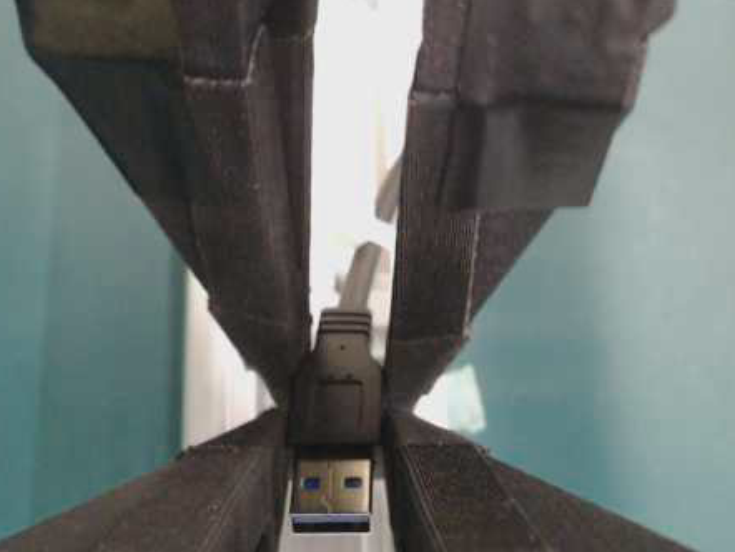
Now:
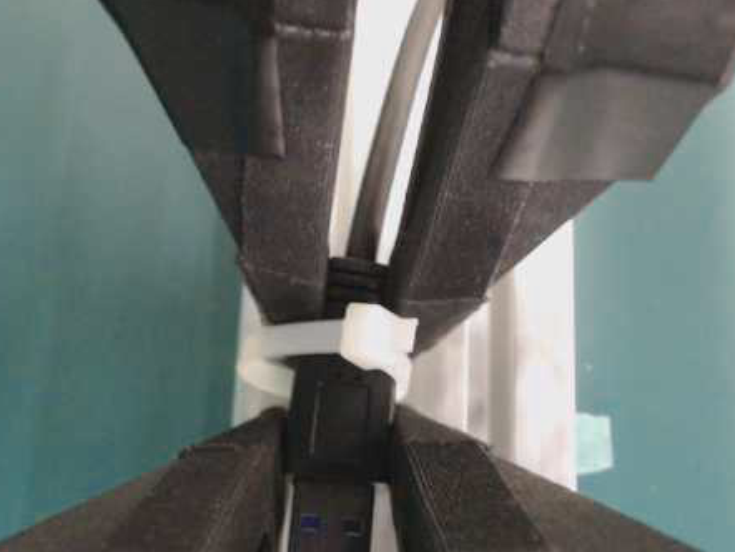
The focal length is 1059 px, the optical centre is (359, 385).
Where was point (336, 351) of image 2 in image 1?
moved
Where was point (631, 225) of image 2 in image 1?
out of view
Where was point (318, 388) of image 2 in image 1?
moved
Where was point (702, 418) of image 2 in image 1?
out of view
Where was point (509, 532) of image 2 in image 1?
on the gripper
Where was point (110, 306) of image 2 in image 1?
out of view
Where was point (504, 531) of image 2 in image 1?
on the gripper
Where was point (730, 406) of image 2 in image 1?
out of view
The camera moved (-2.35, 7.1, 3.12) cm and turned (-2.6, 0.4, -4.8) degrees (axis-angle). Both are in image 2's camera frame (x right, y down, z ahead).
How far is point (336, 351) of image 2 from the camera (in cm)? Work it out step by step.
In image 1: it moved, so can't triangulate
Estimated depth: about 16.0 cm
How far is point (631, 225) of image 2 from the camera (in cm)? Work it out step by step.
In image 1: out of view, so can't triangulate
Estimated depth: about 22.1 cm
